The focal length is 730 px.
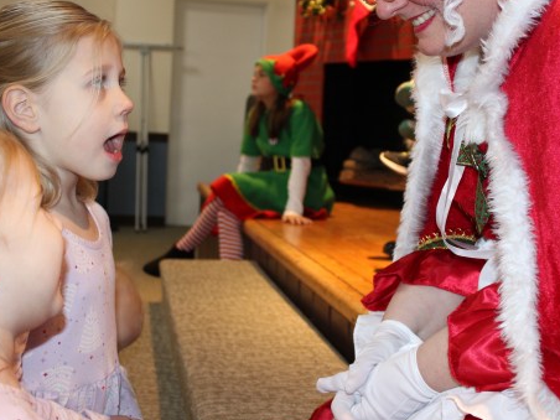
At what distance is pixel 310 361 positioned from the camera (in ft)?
6.19

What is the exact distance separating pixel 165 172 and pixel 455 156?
5.31m

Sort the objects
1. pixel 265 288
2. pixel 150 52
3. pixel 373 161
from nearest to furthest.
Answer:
pixel 265 288 → pixel 373 161 → pixel 150 52

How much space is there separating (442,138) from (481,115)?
245 millimetres

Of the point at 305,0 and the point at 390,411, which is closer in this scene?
the point at 390,411

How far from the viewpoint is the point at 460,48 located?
1.06 meters

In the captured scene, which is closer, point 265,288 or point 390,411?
point 390,411

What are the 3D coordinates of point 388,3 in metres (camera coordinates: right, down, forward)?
(0.16, -0.31, 1.08)

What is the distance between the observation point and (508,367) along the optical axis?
89 cm

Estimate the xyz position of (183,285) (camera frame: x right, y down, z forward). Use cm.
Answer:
(-35, 27, 266)

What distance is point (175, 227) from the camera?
637cm

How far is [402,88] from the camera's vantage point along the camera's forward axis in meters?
2.35

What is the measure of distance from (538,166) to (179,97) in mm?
5596

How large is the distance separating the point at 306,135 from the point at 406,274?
2.52 metres

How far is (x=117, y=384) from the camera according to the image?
1.21m

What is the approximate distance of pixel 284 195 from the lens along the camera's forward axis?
3733 millimetres

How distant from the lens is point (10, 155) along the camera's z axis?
0.85 m

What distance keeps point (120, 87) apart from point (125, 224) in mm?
5182

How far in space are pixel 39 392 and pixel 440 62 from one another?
2.73 feet

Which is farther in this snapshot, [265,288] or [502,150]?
[265,288]

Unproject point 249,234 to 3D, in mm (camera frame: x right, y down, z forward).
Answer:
(-145, 118, 3492)

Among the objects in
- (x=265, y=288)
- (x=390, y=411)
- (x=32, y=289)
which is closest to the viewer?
(x=32, y=289)

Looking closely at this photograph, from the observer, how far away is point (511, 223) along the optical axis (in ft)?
2.92
